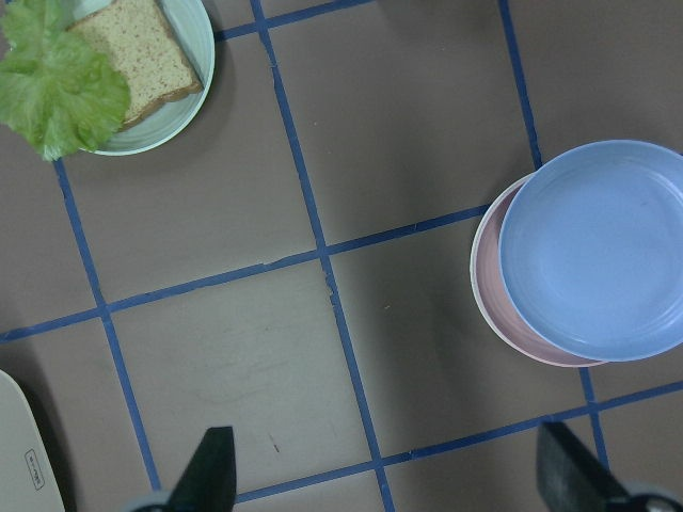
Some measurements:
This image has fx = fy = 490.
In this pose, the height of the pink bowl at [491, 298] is 1.2 in.
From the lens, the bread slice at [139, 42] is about 19.0 in away.
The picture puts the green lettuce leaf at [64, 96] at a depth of 18.7 in.
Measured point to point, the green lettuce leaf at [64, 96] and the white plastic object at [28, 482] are 15.2 in apart.
